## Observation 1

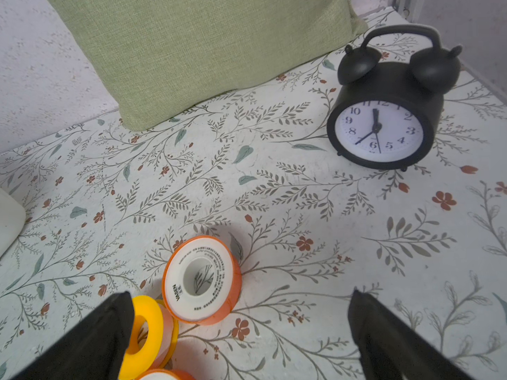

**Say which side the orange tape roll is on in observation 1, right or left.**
Left.

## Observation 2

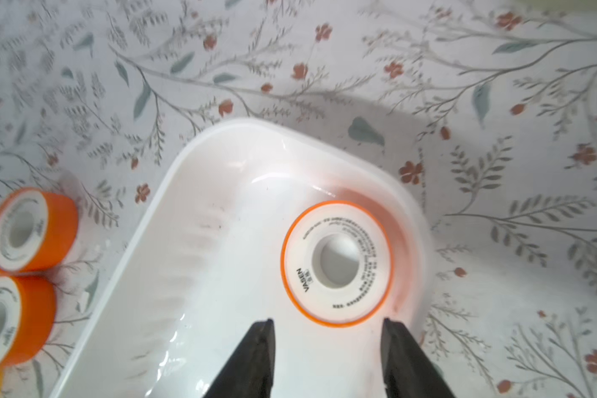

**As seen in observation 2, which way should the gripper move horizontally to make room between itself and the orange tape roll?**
Right.

